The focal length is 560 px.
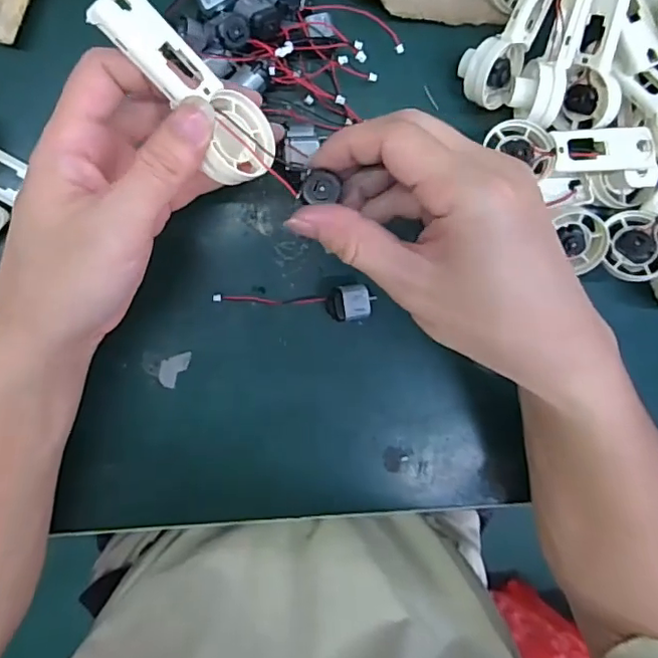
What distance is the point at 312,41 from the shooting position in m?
0.297

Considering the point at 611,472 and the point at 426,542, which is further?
the point at 426,542

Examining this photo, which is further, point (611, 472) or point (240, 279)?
point (240, 279)

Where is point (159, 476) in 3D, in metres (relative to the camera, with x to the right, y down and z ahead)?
(-0.099, 0.078, 0.345)

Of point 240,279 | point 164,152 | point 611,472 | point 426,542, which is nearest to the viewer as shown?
point 164,152

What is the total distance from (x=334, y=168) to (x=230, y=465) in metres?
0.200

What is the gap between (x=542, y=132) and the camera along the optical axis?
0.311 m

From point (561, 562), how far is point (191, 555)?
0.210m

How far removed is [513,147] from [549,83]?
0.128 ft

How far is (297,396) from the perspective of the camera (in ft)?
1.168

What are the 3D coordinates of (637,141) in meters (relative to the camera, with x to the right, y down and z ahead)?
(0.173, -0.109, 0.310)

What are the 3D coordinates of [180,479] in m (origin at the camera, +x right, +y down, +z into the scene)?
(-0.087, 0.081, 0.350)

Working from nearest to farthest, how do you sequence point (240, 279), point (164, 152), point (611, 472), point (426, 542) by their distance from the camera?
point (164, 152) < point (611, 472) < point (240, 279) < point (426, 542)

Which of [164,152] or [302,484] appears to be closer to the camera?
[164,152]

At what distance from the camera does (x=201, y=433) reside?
0.349 metres

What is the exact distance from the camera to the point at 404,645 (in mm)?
323

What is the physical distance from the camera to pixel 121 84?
209 mm

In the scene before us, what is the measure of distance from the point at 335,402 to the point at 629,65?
0.857 ft

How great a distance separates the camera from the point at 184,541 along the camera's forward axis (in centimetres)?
38.9

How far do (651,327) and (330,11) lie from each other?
27.6 centimetres

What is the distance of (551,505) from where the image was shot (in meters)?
0.322

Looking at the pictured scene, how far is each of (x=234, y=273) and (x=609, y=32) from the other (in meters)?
0.250

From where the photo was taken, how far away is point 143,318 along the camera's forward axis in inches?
13.10
